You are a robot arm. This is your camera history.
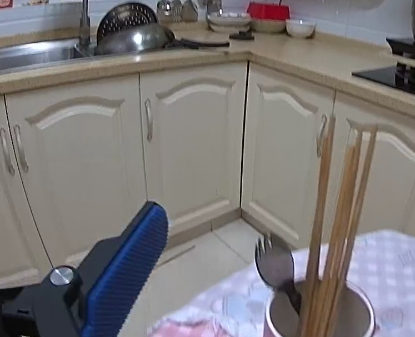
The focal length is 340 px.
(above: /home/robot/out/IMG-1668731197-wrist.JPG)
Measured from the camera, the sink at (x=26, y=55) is 1.068 metres away.
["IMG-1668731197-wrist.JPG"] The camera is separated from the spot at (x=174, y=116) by 1.142 metres.
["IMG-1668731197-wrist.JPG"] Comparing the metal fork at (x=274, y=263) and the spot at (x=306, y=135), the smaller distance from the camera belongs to the metal fork at (x=274, y=263).
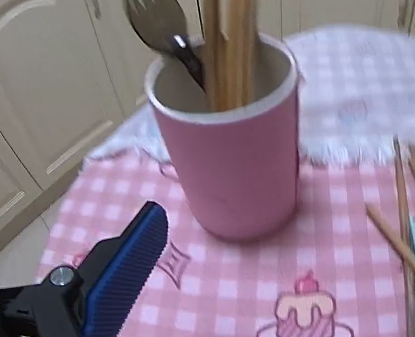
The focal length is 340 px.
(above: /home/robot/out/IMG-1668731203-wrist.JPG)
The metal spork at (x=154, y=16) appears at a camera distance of 0.178 metres.
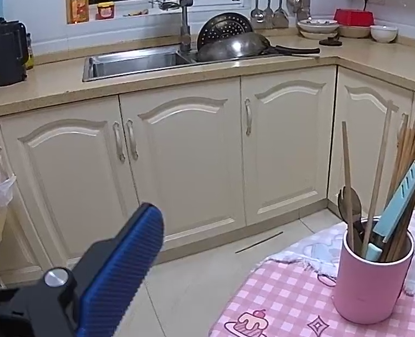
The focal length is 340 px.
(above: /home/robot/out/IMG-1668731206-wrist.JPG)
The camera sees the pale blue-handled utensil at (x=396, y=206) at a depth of 0.326 metres.
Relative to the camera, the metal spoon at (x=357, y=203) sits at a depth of 0.359 metres.
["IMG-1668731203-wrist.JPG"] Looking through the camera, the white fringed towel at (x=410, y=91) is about 0.277 metres away.
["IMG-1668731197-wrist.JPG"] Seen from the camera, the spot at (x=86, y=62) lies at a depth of 0.946 metres.
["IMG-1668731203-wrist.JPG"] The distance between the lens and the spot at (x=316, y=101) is 0.294 metres.
